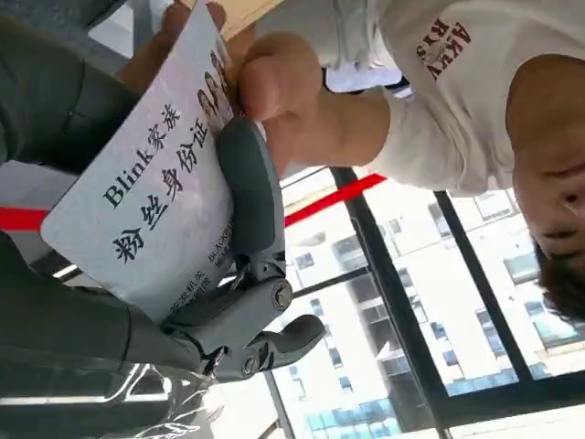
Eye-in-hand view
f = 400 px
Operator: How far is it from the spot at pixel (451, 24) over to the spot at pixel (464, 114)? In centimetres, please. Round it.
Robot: 14 centimetres
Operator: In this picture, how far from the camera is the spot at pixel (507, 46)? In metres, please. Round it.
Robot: 0.59 metres
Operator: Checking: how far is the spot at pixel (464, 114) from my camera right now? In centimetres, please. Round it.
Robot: 67 centimetres
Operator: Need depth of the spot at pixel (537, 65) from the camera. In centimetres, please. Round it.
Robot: 56 centimetres
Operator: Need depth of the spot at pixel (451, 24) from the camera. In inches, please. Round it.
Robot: 24 inches
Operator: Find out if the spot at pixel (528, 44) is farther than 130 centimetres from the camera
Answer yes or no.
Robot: no
